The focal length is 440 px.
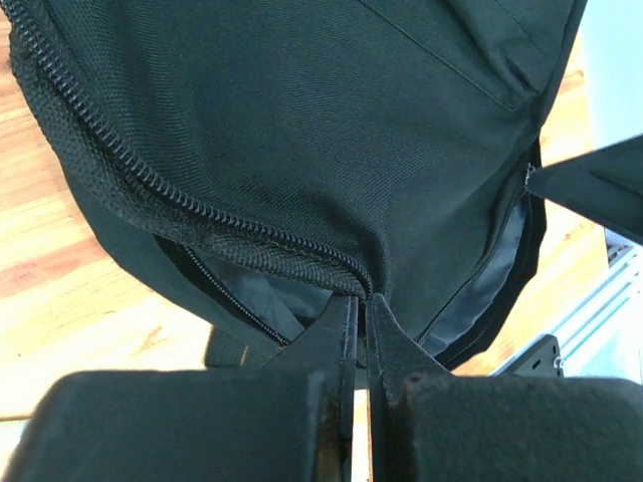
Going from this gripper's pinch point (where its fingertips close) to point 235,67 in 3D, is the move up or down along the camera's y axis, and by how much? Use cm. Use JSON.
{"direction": "up", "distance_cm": 10.6}

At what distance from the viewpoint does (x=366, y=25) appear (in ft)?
0.821

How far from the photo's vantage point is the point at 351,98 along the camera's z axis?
247 millimetres

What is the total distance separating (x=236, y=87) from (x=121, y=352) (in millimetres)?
168

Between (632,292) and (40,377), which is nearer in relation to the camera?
(40,377)

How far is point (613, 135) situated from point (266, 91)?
484mm

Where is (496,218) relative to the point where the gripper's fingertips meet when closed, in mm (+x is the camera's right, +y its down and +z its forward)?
(110, -36, 149)

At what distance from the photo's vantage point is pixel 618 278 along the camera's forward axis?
550mm

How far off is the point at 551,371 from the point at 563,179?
339mm

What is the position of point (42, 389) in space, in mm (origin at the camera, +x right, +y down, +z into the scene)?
(-152, 81, 251)

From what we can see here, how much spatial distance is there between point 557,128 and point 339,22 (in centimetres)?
32.0

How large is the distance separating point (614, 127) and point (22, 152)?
23.17 inches

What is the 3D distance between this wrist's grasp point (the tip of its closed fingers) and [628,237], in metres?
0.161

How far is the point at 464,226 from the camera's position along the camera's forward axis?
29.2cm

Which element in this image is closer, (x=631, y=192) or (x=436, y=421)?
(x=436, y=421)

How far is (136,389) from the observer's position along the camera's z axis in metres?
0.035

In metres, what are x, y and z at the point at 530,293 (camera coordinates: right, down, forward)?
(0.231, 0.058, 0.456)

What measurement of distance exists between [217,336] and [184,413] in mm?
271

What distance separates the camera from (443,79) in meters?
0.266

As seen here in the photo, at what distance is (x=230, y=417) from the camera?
0.033 meters

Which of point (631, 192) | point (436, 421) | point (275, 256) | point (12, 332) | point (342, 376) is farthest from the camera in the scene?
point (12, 332)

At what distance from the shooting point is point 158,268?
0.251 metres

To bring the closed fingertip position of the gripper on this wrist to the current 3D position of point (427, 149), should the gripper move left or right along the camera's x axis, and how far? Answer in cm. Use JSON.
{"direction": "right", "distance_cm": 5.1}

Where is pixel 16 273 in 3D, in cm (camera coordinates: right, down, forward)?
(-15.7, 1.7, 24.0)

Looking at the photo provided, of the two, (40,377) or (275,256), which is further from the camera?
(40,377)

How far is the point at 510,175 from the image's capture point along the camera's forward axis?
29.4cm

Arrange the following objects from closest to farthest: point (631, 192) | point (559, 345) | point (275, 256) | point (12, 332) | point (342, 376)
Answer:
point (342, 376) < point (275, 256) < point (631, 192) < point (12, 332) < point (559, 345)
